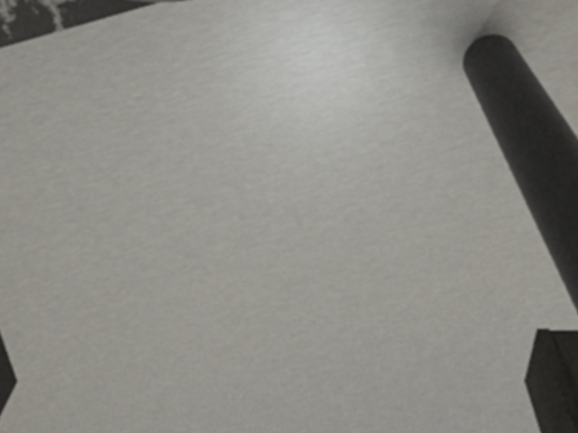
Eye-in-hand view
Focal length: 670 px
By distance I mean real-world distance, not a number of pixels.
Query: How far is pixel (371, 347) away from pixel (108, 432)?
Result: Approx. 66.1 centimetres
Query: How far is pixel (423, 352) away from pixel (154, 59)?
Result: Approx. 84.0 centimetres
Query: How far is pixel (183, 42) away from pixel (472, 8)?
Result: Approx. 45.7 centimetres
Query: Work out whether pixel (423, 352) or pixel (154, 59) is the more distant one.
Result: Pixel (423, 352)
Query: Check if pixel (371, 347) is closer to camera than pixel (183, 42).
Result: Nope
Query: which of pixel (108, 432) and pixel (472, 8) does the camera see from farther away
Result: Pixel (108, 432)
